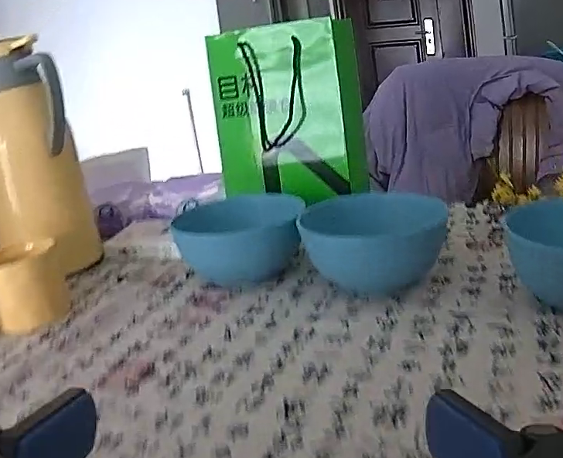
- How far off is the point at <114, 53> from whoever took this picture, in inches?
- 119.5 in.
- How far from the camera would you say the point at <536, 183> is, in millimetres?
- Around 1145 mm.
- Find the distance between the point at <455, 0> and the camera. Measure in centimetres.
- Estimated at 434.8 cm.
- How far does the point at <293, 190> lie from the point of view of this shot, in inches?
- Close to 27.8 in.
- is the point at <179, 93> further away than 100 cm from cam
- yes
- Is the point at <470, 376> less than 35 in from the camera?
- yes
